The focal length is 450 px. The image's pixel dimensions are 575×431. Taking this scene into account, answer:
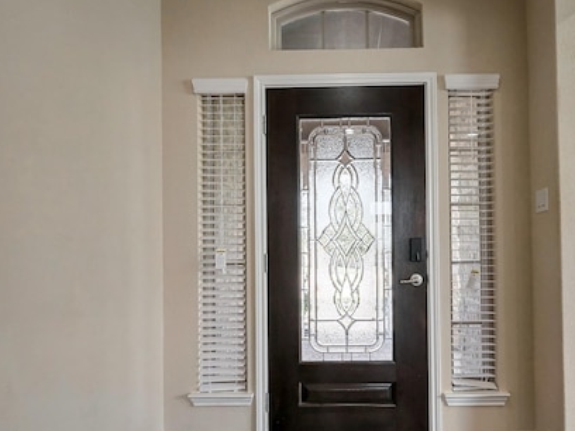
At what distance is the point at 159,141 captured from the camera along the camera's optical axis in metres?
2.72

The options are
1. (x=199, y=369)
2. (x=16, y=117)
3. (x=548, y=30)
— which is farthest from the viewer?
(x=199, y=369)

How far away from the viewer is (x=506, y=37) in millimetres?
2526

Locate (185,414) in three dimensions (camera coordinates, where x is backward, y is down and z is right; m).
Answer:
(-2.66, 1.15, -0.58)

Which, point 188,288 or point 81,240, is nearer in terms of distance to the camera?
point 81,240

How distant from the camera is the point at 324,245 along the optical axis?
2.64 m

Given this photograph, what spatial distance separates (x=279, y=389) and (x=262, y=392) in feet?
0.32

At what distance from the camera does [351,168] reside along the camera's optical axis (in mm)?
2633

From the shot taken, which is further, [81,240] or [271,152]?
[271,152]

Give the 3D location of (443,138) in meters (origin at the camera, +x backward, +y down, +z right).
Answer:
(-2.55, -0.45, 0.91)

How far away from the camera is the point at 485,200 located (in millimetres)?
2534

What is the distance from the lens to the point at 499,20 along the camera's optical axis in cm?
254

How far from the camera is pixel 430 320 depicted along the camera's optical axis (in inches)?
98.9

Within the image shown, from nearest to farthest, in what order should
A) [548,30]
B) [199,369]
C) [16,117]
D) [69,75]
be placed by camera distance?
[16,117] < [69,75] < [548,30] < [199,369]

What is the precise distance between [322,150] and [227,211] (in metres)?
0.67

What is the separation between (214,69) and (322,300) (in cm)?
150

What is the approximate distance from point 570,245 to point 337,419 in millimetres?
1575

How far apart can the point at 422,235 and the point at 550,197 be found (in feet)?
2.31

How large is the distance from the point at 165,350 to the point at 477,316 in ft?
5.97

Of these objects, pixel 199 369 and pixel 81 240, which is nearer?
pixel 81 240

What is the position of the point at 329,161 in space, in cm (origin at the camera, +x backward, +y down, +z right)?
(-265, -32, 25)

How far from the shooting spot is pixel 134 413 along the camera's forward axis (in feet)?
7.70

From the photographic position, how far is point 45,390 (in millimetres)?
1708
